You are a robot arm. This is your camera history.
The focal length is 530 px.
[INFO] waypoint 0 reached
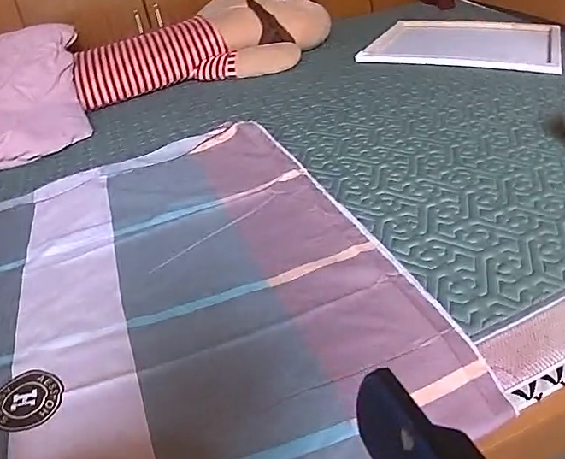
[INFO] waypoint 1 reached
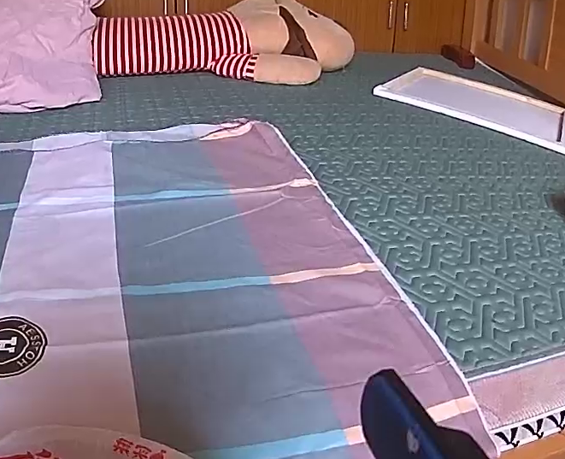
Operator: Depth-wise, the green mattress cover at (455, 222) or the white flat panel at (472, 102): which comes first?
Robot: the green mattress cover
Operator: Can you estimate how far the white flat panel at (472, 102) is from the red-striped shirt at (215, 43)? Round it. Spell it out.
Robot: sixty-seven centimetres
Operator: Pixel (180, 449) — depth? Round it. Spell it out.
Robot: thirty-six centimetres
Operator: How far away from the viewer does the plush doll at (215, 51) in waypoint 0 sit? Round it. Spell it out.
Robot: one hundred twenty-six centimetres
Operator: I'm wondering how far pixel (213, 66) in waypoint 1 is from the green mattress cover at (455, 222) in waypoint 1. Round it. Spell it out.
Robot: seventy-nine centimetres
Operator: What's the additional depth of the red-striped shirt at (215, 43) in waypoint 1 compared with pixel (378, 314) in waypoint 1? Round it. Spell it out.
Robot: seventy-three centimetres
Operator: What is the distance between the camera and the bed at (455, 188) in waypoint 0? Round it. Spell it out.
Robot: sixty-seven centimetres
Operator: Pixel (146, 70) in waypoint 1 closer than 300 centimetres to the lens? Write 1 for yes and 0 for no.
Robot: 1
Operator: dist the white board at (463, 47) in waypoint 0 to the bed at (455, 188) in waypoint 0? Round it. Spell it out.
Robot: sixty-nine centimetres
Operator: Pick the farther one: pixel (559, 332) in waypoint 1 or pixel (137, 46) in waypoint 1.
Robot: pixel (137, 46) in waypoint 1
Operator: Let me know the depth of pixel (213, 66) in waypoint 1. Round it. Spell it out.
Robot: one hundred twenty-six centimetres
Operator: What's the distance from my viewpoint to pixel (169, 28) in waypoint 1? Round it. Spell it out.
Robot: one hundred twenty-four centimetres
